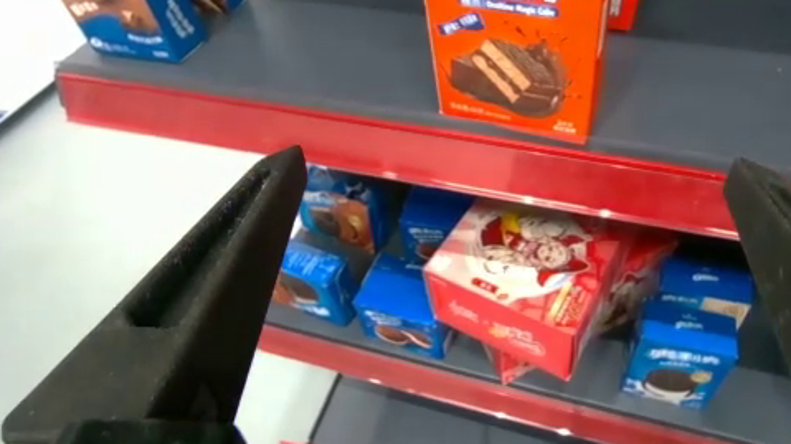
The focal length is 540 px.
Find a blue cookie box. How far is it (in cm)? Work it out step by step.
Position in the image: (687, 335)
Endpoints: (636, 344), (731, 368)
Span in the image = sqrt((731 - 636)^2 + (368 - 344)^2) = 98 px
Real span ≈ 9.7 cm
Depth = focal length * real span / span in the image = 540 * 9.7 / 98 = 53.4 cm
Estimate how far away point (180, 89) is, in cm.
42.3
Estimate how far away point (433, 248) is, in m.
0.761
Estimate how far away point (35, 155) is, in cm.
200.4
